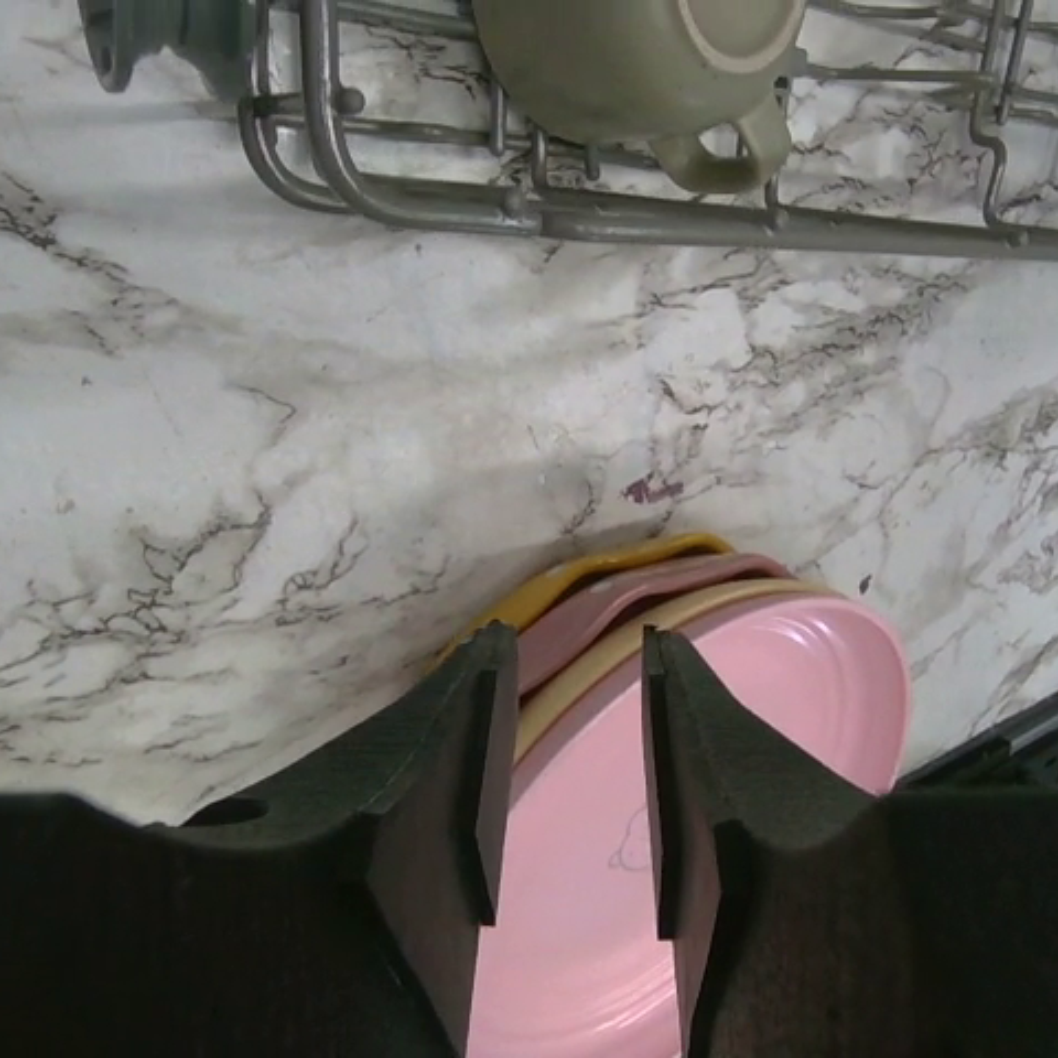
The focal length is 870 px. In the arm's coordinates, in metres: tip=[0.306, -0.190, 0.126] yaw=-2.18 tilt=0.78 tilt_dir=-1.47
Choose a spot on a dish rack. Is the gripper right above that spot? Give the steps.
Dish rack: pixel (975, 56)
Spot straight below the gripper: (345, 481)
Offset right in the picture: about 0.248 m
Offset up in the picture: about 0.116 m
Picture right, in the arm's axes = (cos(yaw), sin(yaw)) = (cos(-2.18), sin(-2.18)) = (-0.572, -0.820)
Picture up, in the arm's axes = (-sin(yaw), cos(yaw)) = (0.820, -0.572)
Move = offset right * picture right + offset up * picture up = 0.248 * (-0.572, -0.820) + 0.116 * (0.820, -0.572) = (-0.047, -0.270) m
Goal = tip + move = (0.306, -0.190) + (-0.047, -0.270) = (0.259, -0.460) m
Distance to move = sqrt((-0.047)^2 + (-0.270)^2) = 0.274 m
Lined up (within 0.02 m)? 0.274 >= 0.02, so no
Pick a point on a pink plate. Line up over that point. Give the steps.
Pink plate: pixel (574, 981)
Spot straight below the gripper: (345, 481)
Offset right in the picture: about 0.043 m
Offset up in the picture: about -0.180 m
Picture right, in the arm's axes = (cos(yaw), sin(yaw)) = (cos(-2.18), sin(-2.18)) = (-0.572, -0.820)
Picture up, in the arm's axes = (-sin(yaw), cos(yaw)) = (0.820, -0.572)
Move = offset right * picture right + offset up * picture up = 0.043 * (-0.572, -0.820) + (-0.180) * (0.820, -0.572) = (-0.172, 0.068) m
Goal = tip + move = (0.306, -0.190) + (-0.172, 0.068) = (0.134, -0.122) m
Distance to move = sqrt((-0.172)^2 + 0.068^2) = 0.185 m
Already lined up (within 0.02 m)? 0.185 >= 0.02, so no
